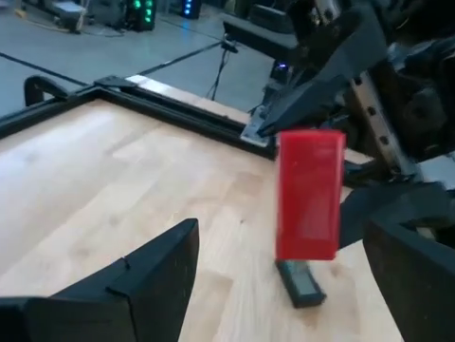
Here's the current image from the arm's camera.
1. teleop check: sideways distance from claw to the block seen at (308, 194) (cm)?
right 1.4
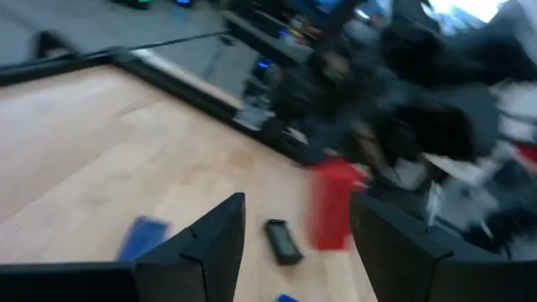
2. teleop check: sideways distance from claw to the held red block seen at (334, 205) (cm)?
right 3.1
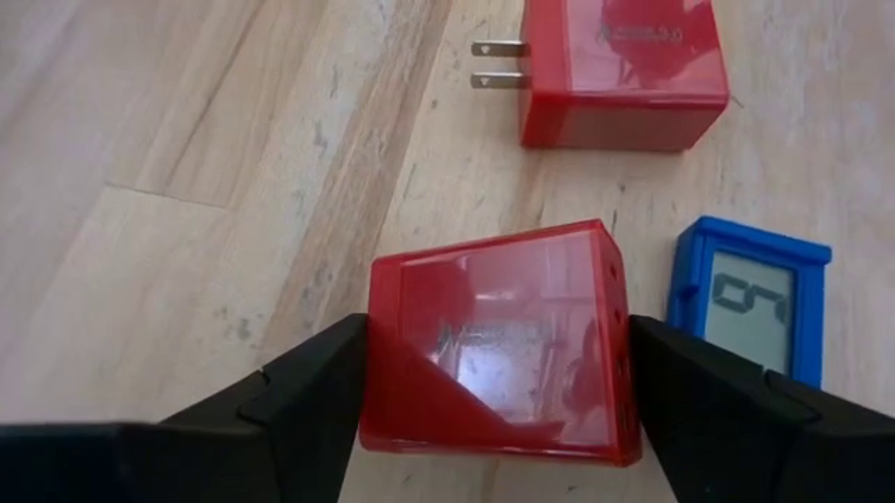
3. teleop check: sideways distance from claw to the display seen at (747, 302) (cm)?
right 6.8
